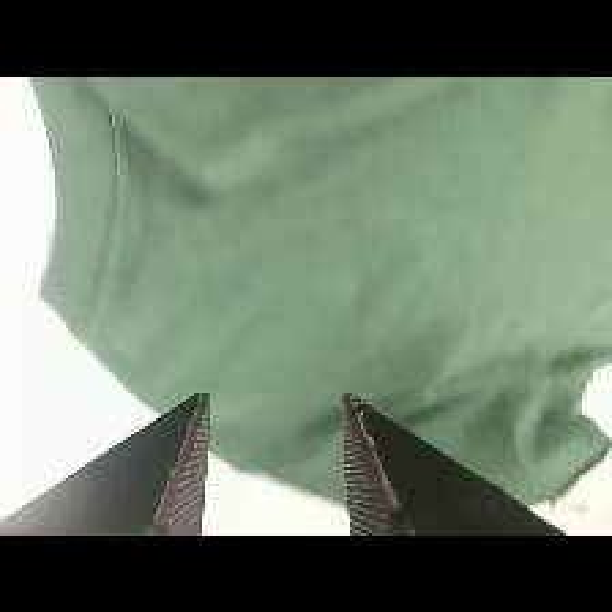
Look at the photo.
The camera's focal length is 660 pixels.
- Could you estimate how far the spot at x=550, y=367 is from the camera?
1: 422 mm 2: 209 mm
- 1
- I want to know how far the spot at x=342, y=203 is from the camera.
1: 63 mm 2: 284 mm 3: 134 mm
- 2
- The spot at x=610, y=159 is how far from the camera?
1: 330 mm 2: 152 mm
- 1
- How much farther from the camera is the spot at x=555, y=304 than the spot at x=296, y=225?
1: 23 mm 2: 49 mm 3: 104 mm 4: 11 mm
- 3
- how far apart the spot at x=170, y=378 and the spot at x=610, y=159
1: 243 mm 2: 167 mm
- 1
